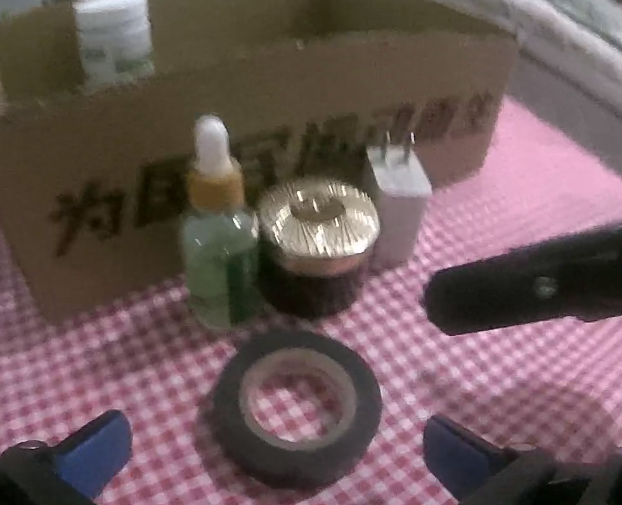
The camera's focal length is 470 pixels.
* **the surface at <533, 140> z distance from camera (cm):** 38.8
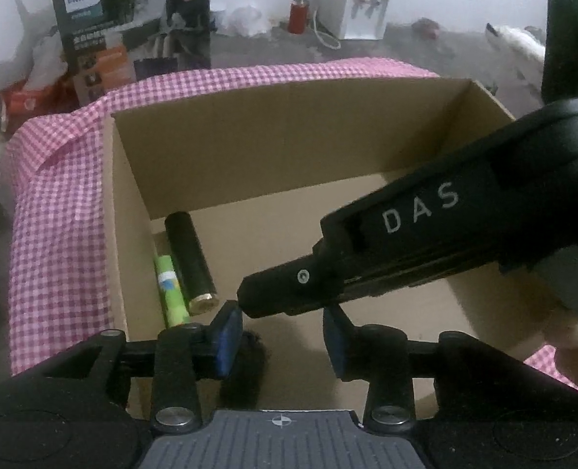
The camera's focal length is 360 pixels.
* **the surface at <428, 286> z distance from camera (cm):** 27.4
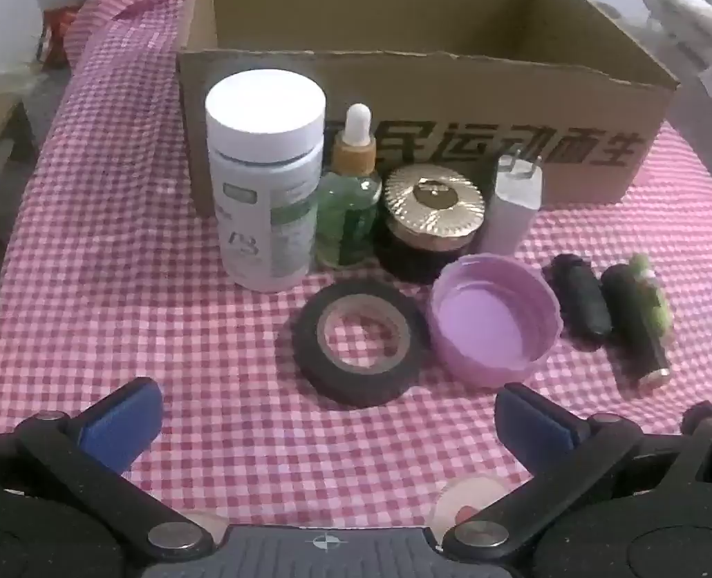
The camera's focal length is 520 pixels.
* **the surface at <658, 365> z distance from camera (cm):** 24.9
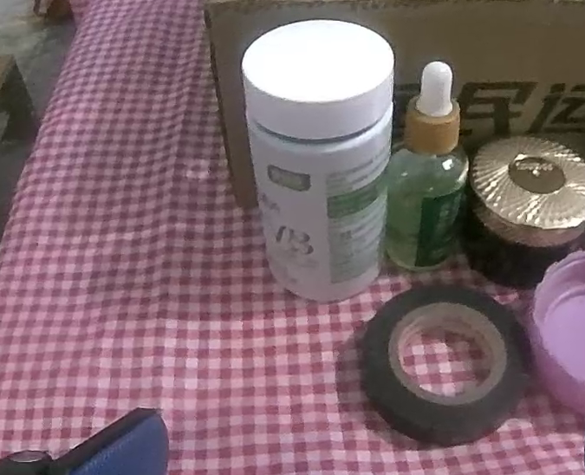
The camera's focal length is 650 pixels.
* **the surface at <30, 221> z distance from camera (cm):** 31.7
